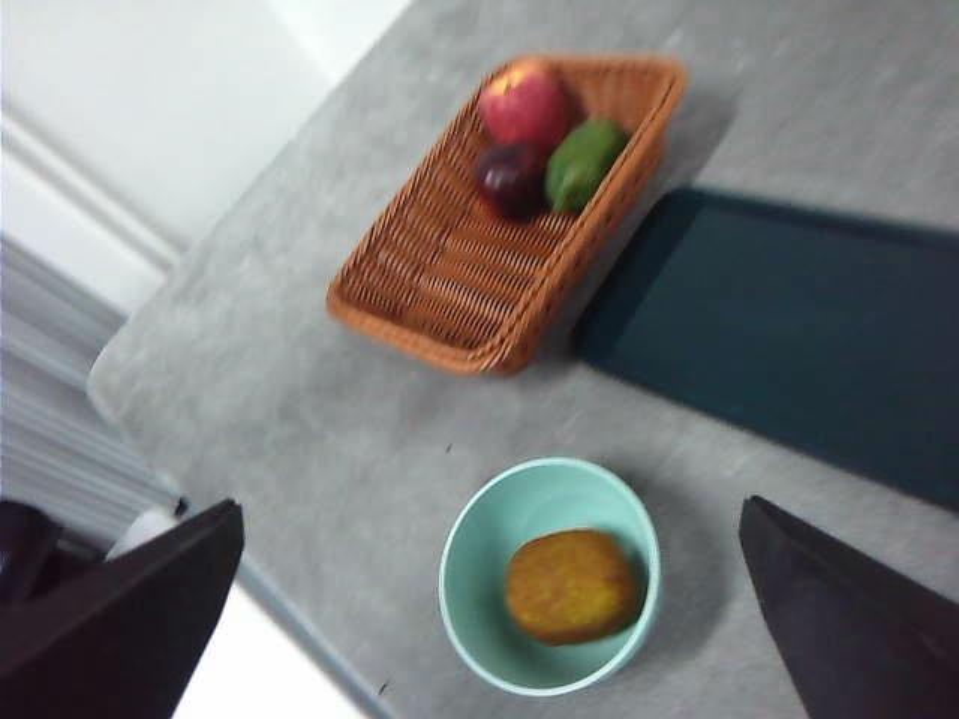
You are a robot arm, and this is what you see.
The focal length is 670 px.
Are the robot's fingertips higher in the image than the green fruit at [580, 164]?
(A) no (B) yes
A
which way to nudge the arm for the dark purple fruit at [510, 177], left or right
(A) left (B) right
B
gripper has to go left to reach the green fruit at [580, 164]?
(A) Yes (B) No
B
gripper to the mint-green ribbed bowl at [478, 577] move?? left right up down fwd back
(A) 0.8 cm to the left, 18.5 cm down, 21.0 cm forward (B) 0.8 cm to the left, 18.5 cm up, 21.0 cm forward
A
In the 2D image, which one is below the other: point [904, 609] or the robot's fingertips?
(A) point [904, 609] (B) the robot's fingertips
A
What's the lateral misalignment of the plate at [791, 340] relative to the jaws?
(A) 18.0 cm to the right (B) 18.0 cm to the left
A
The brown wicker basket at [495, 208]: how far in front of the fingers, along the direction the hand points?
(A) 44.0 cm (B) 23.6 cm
A
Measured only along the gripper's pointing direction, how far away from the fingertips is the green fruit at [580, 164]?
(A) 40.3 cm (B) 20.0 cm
A
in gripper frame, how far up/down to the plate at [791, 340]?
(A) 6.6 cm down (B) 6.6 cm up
A
